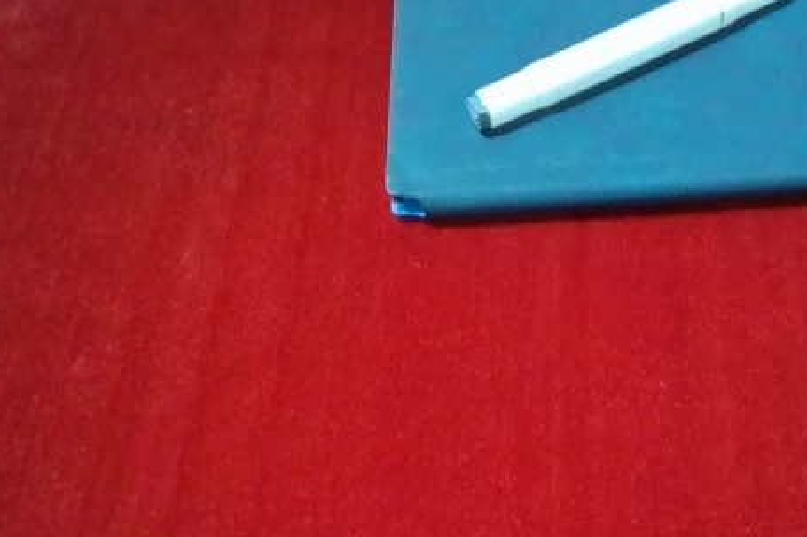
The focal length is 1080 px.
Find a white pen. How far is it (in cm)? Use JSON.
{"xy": [713, 7], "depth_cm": 45.6}
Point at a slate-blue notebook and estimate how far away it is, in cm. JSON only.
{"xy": [784, 105], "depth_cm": 44.4}
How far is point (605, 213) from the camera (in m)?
0.44
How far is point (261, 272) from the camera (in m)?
0.44
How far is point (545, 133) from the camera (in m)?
0.45
